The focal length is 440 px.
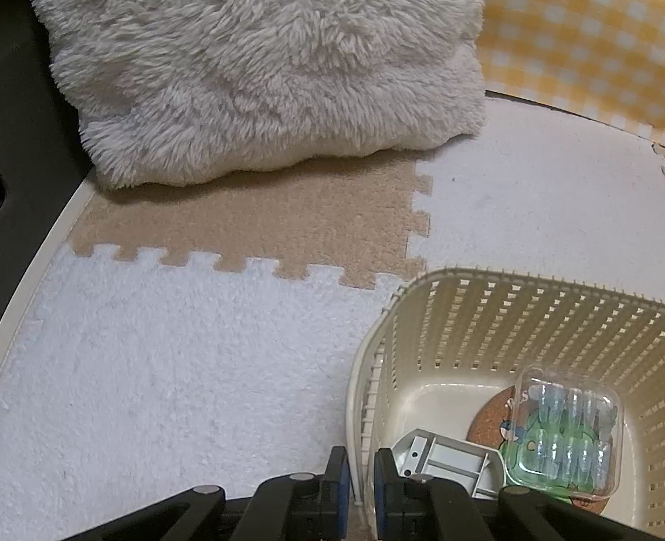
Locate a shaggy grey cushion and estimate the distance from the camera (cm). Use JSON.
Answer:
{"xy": [258, 46], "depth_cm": 26.3}

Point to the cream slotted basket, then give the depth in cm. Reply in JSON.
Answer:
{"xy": [557, 304], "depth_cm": 19.2}

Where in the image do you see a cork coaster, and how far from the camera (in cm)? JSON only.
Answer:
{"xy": [493, 421], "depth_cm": 22.6}

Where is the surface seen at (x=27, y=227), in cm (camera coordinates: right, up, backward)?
(-26.9, 5.2, -31.9)

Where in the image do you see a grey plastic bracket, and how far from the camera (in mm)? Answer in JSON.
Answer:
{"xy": [446, 459], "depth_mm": 203}

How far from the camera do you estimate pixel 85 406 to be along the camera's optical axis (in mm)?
247

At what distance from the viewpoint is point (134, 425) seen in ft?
0.79

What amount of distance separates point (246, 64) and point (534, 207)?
252 mm

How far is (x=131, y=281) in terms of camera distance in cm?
30.6

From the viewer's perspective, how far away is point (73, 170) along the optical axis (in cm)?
36.7

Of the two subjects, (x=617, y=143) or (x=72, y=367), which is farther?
(x=617, y=143)

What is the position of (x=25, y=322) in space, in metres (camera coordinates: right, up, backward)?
(-0.249, -0.028, -0.290)

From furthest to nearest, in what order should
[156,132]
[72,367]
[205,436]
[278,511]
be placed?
1. [156,132]
2. [72,367]
3. [205,436]
4. [278,511]

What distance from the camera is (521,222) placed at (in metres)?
0.33

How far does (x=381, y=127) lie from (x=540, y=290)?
19.1 centimetres

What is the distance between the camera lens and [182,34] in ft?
0.83

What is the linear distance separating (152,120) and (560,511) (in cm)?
33.1

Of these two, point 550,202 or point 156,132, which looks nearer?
point 156,132

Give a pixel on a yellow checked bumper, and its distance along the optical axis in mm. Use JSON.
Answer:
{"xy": [657, 69], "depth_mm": 338}

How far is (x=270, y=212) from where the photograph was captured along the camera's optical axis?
0.34 metres

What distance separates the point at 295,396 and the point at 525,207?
9.58 inches

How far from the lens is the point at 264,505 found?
8.2 cm
